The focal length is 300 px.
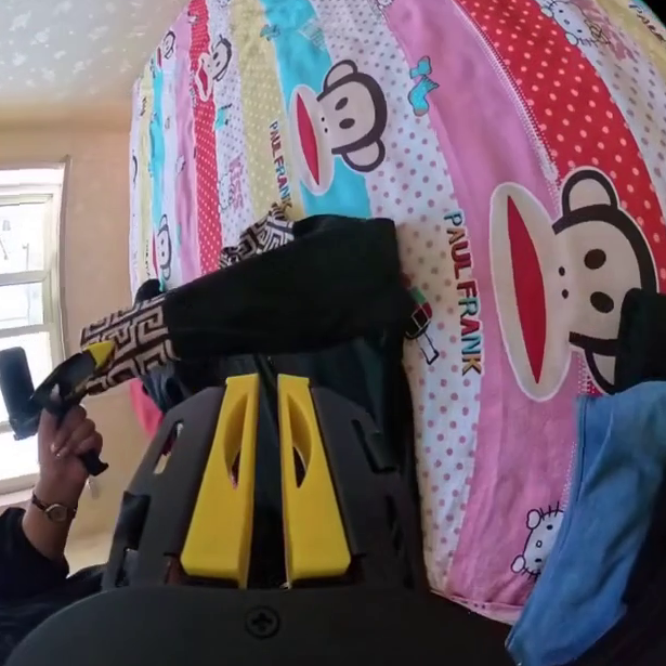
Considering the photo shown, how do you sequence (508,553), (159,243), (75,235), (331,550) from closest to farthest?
1. (331,550)
2. (508,553)
3. (159,243)
4. (75,235)

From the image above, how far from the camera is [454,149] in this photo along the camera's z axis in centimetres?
31.7

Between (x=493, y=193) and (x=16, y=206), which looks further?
(x=16, y=206)

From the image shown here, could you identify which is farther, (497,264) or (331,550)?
(497,264)

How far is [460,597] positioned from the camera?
0.285 m

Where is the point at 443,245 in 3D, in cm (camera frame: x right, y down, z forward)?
(13.0, -10.3, 34.6)

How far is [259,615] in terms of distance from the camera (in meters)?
0.037

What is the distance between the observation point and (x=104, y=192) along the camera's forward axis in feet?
4.201

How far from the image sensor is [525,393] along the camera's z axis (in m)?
0.282

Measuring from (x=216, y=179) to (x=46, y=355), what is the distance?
1526mm

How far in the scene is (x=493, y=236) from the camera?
0.304m

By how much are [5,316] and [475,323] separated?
2.053m

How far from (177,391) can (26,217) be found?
171.9cm

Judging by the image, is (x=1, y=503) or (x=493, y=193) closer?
(x=493, y=193)

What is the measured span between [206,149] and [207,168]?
5.5cm

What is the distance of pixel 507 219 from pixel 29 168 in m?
2.046

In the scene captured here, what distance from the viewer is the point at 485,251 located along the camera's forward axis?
312 millimetres

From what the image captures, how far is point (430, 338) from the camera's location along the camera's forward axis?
0.360 metres

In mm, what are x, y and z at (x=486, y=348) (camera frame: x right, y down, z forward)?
(167, 11, 314)

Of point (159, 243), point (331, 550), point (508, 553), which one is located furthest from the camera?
point (159, 243)

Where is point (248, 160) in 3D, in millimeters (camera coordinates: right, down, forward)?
(-147, -344, 540)

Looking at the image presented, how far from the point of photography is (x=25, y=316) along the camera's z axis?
112.5 centimetres

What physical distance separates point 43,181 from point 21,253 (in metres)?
0.453
